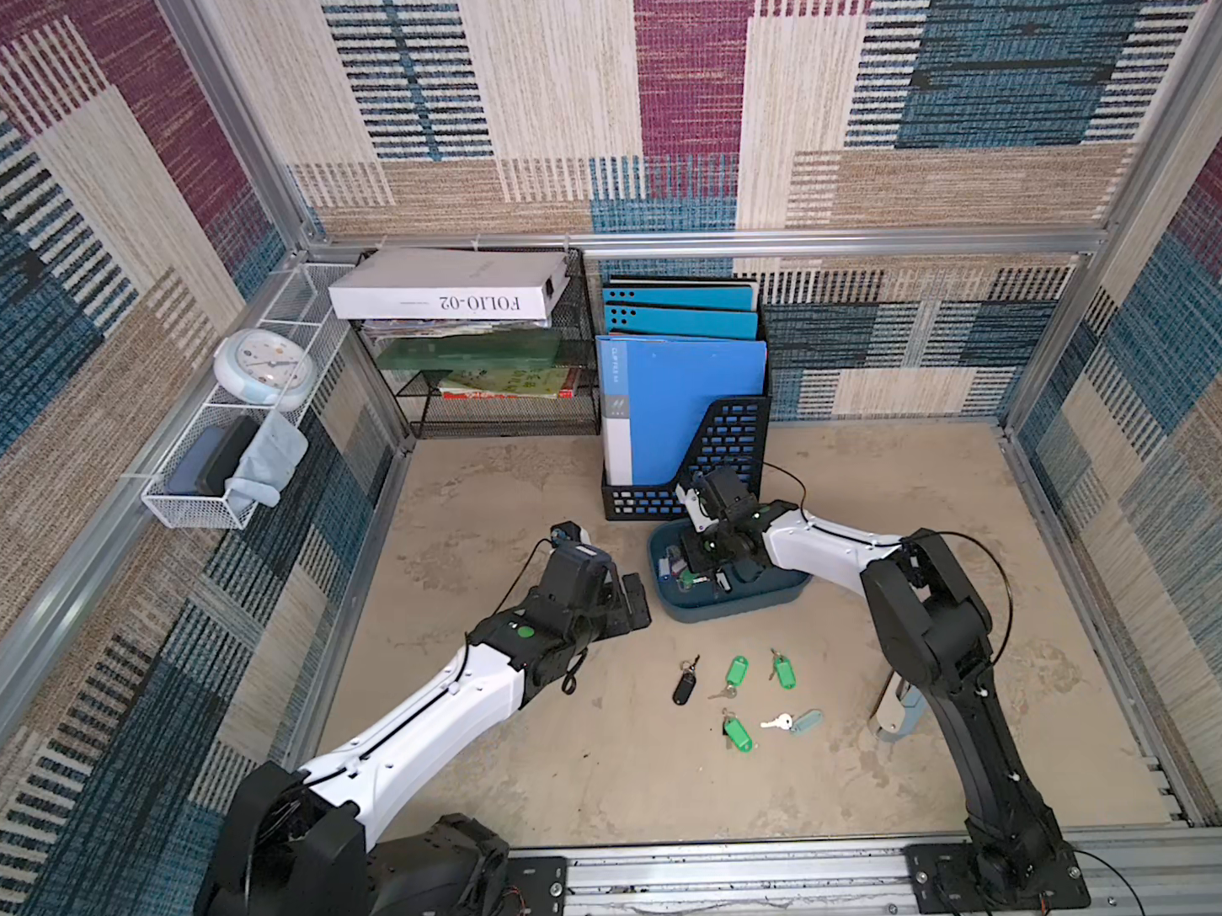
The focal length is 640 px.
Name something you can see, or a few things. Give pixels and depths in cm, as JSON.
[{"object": "black fob key", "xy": [685, 687], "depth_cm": 91.3}, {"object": "solid green tag key", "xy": [735, 732], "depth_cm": 86.6}]
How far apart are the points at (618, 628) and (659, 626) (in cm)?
20.4
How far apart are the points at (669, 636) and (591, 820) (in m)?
0.26
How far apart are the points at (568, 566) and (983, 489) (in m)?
0.82
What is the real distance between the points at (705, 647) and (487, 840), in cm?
38.9
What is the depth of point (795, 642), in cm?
96.4
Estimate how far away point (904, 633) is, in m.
0.59
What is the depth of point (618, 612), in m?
0.76
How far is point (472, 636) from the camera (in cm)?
58.6
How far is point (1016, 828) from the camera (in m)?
0.65
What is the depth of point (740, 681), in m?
0.92
